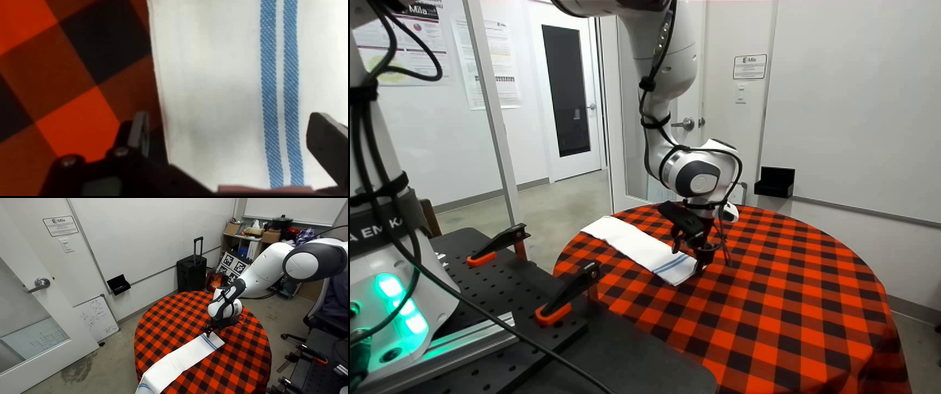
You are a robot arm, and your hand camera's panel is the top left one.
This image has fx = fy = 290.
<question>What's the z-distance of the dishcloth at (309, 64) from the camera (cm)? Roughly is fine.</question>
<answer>19 centimetres</answer>
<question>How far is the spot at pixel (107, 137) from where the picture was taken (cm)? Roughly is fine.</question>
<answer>18 centimetres</answer>
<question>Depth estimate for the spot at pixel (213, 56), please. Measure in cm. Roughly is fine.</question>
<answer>18 centimetres</answer>
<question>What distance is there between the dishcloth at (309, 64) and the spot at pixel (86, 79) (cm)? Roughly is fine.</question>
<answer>14 centimetres</answer>
